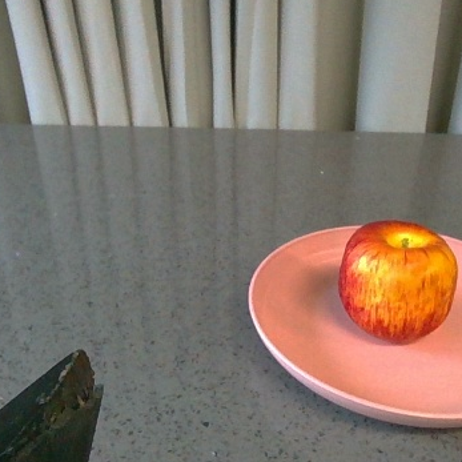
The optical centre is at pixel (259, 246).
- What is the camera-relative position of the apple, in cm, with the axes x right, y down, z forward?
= (7.9, 2.0, 30.1)
